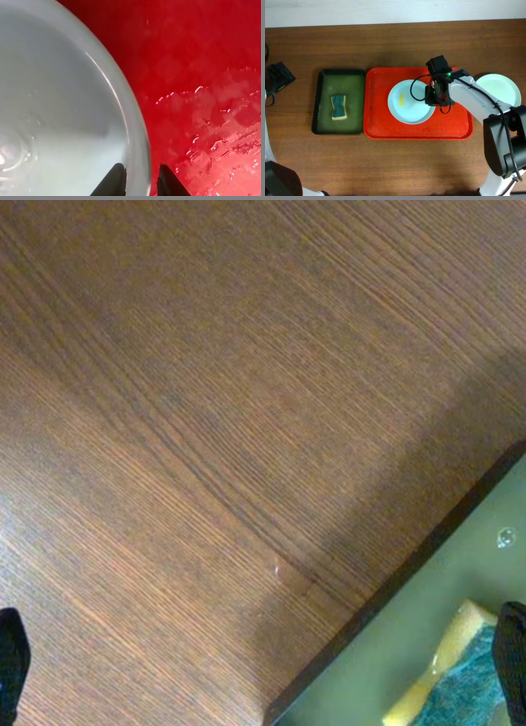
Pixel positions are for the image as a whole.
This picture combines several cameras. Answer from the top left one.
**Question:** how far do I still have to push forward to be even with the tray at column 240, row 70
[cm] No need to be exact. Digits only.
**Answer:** 3

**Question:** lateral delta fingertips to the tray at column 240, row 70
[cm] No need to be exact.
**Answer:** 5 right

